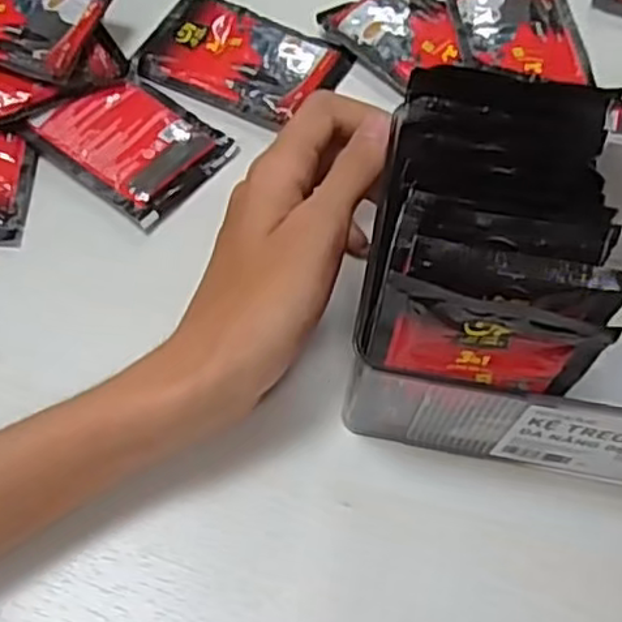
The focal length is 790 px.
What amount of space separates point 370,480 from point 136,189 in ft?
0.56

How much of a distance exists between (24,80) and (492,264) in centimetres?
25.7

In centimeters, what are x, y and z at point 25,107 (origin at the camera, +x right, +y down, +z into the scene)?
(-14.0, -9.9, 38.3)

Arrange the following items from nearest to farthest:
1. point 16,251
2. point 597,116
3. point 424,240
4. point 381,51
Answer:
point 424,240 → point 597,116 → point 16,251 → point 381,51

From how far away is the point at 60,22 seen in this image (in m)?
0.39

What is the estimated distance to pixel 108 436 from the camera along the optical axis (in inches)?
10.52

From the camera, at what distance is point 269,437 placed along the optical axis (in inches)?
12.70

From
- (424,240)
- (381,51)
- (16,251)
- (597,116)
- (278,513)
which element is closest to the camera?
(424,240)

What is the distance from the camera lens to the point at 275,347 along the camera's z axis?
0.28m

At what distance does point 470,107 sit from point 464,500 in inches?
6.00

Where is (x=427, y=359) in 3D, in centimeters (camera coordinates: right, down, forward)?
(3.9, 1.7, 26.8)

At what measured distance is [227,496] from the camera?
1.009 feet

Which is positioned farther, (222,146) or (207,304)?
(222,146)

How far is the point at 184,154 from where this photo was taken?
0.38m

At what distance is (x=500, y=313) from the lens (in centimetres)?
24.2

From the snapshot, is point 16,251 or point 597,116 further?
point 16,251

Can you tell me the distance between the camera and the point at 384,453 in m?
0.33

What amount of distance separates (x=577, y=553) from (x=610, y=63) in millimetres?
263

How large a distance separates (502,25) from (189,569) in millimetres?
321

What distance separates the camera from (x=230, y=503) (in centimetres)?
30.6

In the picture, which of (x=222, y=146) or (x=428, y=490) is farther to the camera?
(x=222, y=146)

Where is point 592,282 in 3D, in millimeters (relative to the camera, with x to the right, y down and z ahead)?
(88, -9, 252)

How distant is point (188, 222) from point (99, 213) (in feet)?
0.14
